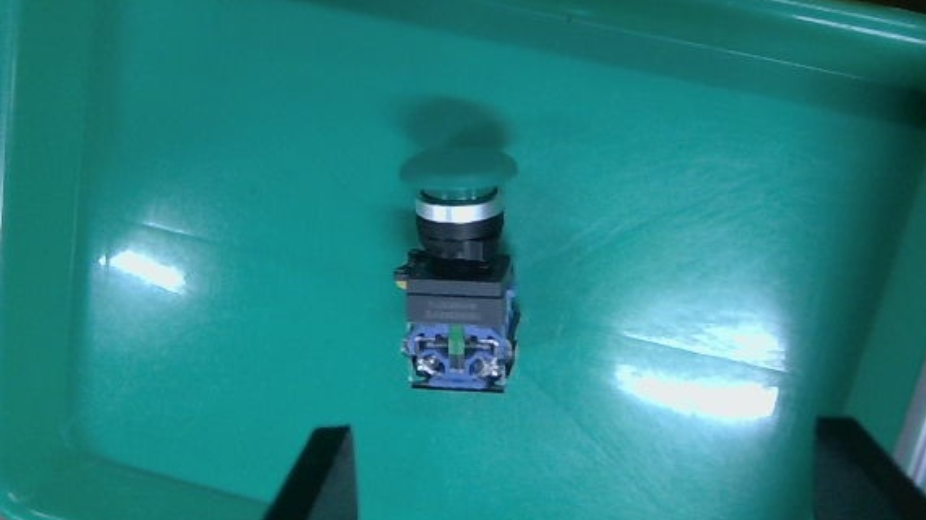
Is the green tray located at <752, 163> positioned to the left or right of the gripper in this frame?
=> right
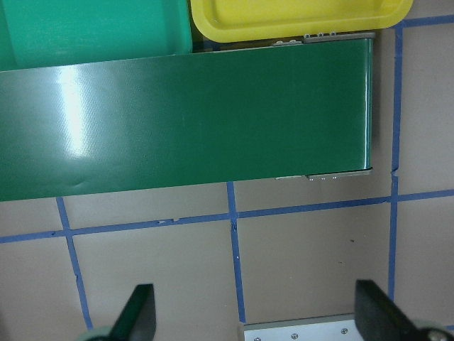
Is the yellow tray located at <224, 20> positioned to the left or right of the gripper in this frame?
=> left
